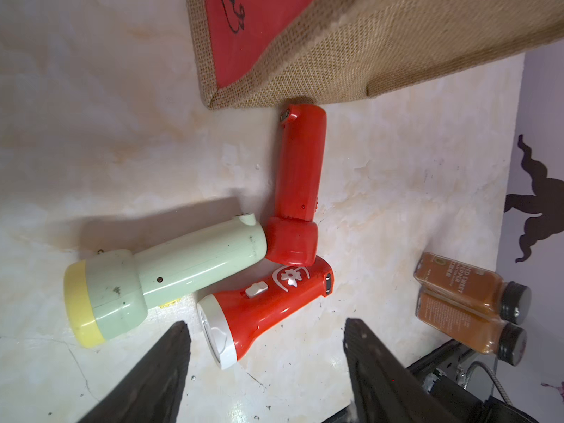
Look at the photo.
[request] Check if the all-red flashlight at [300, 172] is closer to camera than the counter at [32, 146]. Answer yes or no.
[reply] no
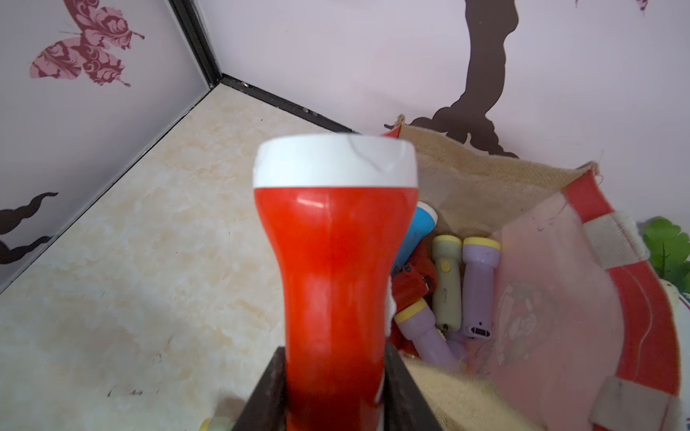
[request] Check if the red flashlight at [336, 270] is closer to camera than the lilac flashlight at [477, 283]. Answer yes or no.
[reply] yes
